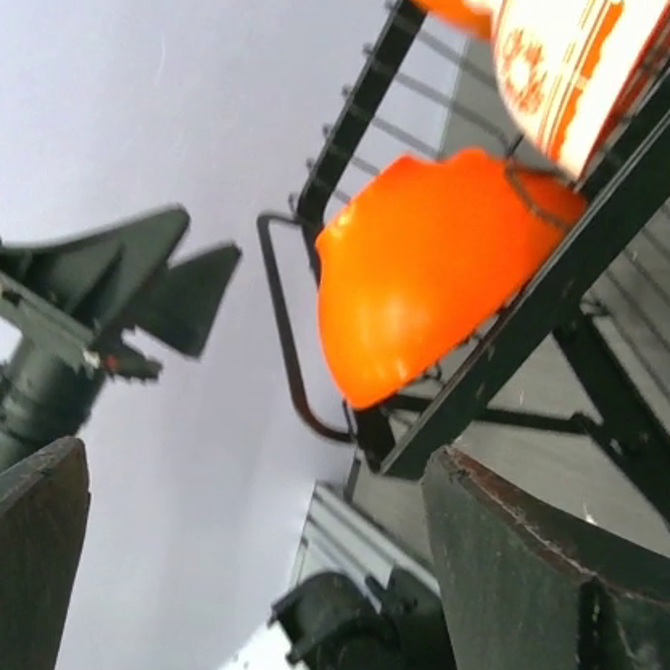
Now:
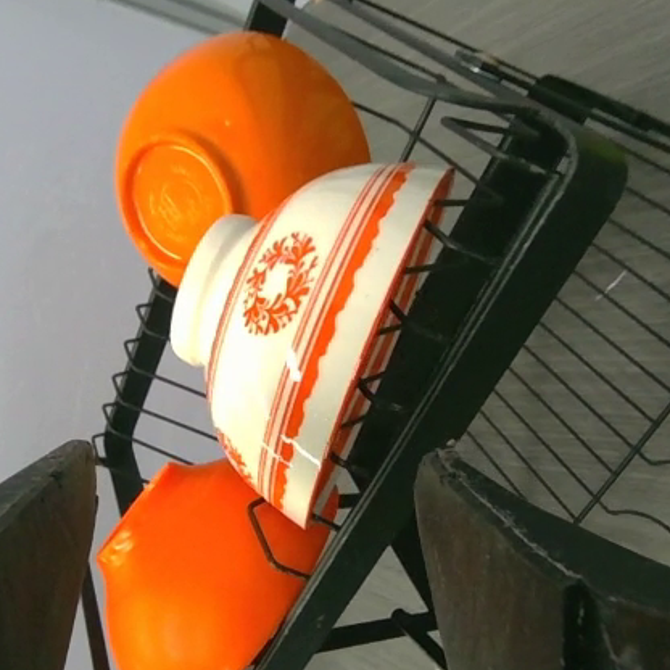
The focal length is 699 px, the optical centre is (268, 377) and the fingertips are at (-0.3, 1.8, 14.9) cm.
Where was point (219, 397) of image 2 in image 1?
[514, 18]
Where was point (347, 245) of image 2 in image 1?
out of view
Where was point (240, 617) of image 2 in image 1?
[474, 285]
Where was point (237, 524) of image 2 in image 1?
[484, 193]
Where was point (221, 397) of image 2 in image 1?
[517, 17]
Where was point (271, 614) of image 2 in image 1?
[515, 275]
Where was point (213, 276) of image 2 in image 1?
out of view
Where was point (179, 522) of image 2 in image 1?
[413, 199]
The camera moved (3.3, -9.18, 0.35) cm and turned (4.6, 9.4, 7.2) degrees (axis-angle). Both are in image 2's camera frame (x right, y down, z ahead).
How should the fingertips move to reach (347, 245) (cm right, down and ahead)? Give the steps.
Same point in image 1: out of view, so can't triangulate
Depth ≈ 16.0 cm
Right of the camera = (x − centre x) × depth / focal length = (347 − 268) × 16.0 / 699 = 1.8 cm
Down from the camera = (y − centre y) × depth / focal length = (245 − 377) × 16.0 / 699 = -3.0 cm
Offset = (right, down, depth) − fingertips = (1.8, -3.0, 16.0) − (-0.3, 1.8, 14.9) = (2.1, -4.8, 1.1) cm
Would the fingertips close on that exact spot? no
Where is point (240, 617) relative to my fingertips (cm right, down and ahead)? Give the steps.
Same point in image 1: (474, 285)
Lens distortion: small
Without the rotation = (474, 285) rotated by (-4.6, -9.4, -7.2) degrees = (344, 327)
Disparity in y = 327 − 617 = -290 px
Pixels from centre = 327 − 377 = -50 px
Depth = (focal length × move down − pixels from centre × move ahead) / disparity = (699 × (-9.18) − (-50) × 0.35) / (-290) = (-6416.82 − (-17.5)) / (-290) = -6399.32 / (-290) = 22.1 cm
Right of the camera = (x − centre x) × depth / focal length = (240 − 268) × 22.1 / 699 = -0.9 cm
Down from the camera = (y − centre y) × depth / focal length = (617 − 377) × 22.1 / 699 = 7.6 cm
Offset = (right, down, depth) − fingertips = (-0.9, 7.6, 22.1) − (-0.3, 1.8, 14.9) = (-0.6, 5.8, 7.2) cm
Would the fingertips close on that exact spot? no
